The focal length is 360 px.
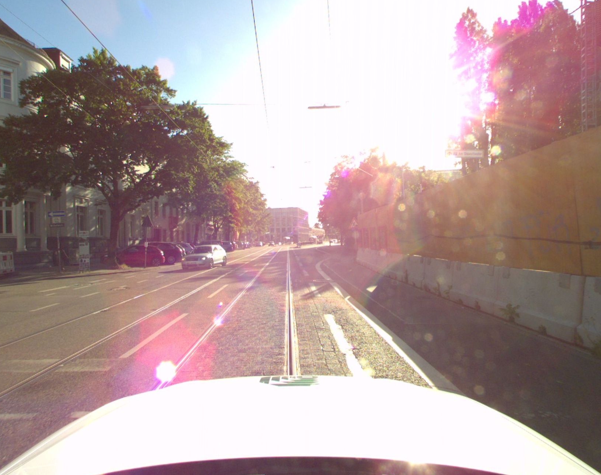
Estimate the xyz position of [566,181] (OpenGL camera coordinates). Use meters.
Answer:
(3.98, 0.83, -5.56)

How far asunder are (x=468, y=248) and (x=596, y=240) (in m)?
3.50

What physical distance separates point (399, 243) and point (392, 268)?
1122 mm

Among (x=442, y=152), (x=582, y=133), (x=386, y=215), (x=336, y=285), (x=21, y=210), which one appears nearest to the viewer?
(x=582, y=133)

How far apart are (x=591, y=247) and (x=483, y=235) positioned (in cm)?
269

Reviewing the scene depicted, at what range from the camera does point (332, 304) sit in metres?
8.26

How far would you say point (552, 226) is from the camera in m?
5.92

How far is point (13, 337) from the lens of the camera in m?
5.72

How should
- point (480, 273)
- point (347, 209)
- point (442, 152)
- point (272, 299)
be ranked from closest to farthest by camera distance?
point (480, 273), point (272, 299), point (442, 152), point (347, 209)

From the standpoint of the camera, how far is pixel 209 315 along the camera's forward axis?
7.10 metres

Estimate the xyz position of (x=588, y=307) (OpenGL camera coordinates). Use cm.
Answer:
(407, -98, -526)

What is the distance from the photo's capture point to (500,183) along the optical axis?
712cm

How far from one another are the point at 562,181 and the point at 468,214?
2.84 meters

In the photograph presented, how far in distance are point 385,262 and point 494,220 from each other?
28.2 feet

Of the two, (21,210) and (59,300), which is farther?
(21,210)

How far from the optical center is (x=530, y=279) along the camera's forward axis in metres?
6.45

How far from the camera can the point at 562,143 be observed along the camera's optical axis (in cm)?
557

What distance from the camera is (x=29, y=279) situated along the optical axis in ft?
52.4

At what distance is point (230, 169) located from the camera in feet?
122

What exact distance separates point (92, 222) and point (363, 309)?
85.4 ft

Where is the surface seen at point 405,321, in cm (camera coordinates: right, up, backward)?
(188, -151, -656)

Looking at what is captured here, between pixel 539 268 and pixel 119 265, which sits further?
pixel 119 265

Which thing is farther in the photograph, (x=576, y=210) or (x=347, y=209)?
(x=347, y=209)
